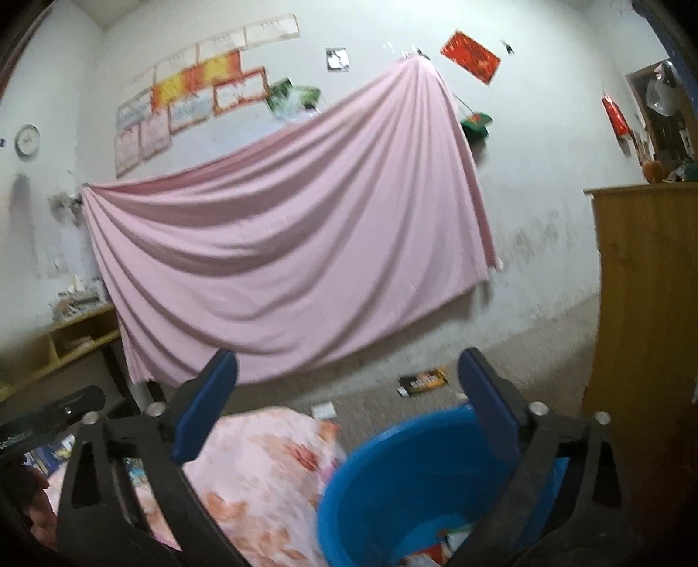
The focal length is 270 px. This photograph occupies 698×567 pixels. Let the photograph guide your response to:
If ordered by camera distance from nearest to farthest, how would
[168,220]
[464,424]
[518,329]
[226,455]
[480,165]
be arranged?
[226,455]
[464,424]
[168,220]
[480,165]
[518,329]

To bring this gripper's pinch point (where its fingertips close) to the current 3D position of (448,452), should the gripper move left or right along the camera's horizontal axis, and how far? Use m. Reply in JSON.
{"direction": "right", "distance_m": 0.144}

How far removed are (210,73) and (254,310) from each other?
122.4 cm

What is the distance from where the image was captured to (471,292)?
45.30 inches

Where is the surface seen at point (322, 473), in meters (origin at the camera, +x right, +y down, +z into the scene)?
(-0.028, 0.259, 0.284)

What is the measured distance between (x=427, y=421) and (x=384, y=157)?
0.986 m

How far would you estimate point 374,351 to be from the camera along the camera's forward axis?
3.815 ft

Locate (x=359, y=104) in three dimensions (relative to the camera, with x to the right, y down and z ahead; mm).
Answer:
(67, -738, 975)

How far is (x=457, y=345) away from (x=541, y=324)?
22.61 inches

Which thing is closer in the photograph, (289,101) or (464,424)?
(464,424)

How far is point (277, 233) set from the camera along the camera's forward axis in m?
1.011

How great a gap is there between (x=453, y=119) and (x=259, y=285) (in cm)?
110.2

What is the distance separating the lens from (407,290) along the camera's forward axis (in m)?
1.048

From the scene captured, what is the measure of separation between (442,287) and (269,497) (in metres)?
1.008

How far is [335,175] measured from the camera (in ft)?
3.294

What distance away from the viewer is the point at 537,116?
3.414ft

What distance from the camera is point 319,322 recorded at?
3.418 ft

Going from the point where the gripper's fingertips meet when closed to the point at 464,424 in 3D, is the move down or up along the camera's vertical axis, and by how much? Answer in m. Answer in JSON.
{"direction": "down", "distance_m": 0.159}

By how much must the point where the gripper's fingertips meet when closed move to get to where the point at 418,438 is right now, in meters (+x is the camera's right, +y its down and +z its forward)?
(0.098, 0.179, 0.175)

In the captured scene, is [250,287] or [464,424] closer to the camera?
[464,424]

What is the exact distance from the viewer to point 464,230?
1.027 metres

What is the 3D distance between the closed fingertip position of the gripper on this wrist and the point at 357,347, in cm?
96.8

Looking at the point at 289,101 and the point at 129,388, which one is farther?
the point at 129,388

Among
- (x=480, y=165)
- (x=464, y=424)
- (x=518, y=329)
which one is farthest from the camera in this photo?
(x=518, y=329)

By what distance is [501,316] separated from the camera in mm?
1180

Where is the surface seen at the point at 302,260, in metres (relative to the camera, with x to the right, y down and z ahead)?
(-0.161, -0.068, 1.042)

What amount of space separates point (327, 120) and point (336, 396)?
1.234m
